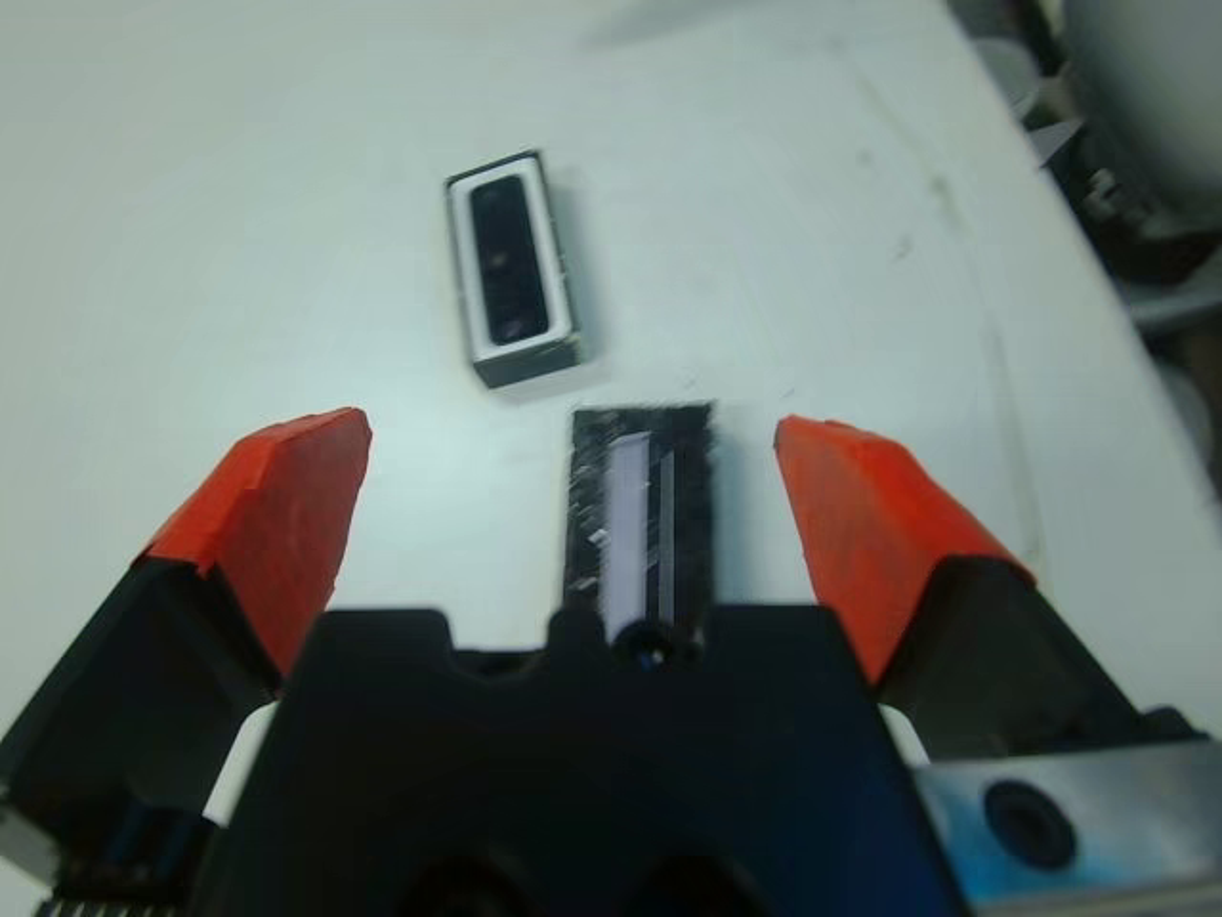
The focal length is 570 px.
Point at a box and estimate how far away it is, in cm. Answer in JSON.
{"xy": [463, 268], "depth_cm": 25.9}
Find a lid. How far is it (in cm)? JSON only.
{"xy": [640, 505], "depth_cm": 19.9}
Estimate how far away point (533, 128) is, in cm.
29.8
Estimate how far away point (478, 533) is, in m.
0.242
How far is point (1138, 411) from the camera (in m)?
0.193
